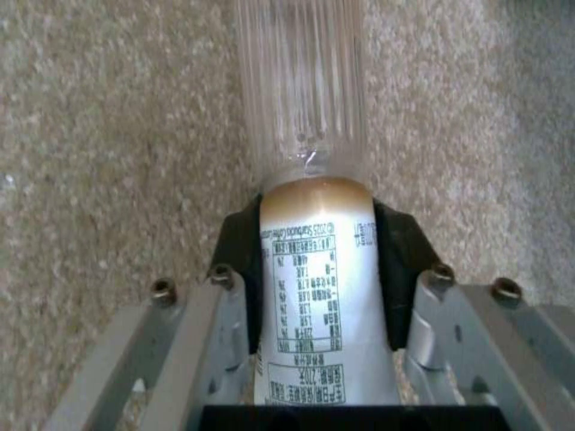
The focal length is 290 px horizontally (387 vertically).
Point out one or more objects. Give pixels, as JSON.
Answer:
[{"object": "clear plastic bottle", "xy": [311, 198]}]

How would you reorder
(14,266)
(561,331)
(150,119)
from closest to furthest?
(561,331), (14,266), (150,119)

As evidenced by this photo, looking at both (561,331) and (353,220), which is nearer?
(561,331)

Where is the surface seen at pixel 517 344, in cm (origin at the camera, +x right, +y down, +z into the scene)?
(4.9, 2.1, 6.3)

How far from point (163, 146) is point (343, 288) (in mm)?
81

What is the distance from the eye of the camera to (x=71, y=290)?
0.328 feet

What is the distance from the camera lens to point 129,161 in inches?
4.41

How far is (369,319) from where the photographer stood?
10.2 centimetres

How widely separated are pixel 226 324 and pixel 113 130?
0.248 ft

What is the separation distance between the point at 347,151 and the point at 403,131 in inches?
2.86

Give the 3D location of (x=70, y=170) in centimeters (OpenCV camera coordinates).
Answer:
(-7.8, -1.2, 10.4)

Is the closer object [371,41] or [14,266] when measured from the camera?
[14,266]

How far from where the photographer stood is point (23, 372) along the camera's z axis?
0.304ft

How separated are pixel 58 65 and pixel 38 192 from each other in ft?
0.119

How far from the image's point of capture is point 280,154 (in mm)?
112

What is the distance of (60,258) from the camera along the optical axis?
0.327 feet

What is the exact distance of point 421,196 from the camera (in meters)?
0.168

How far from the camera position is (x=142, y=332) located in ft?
0.239
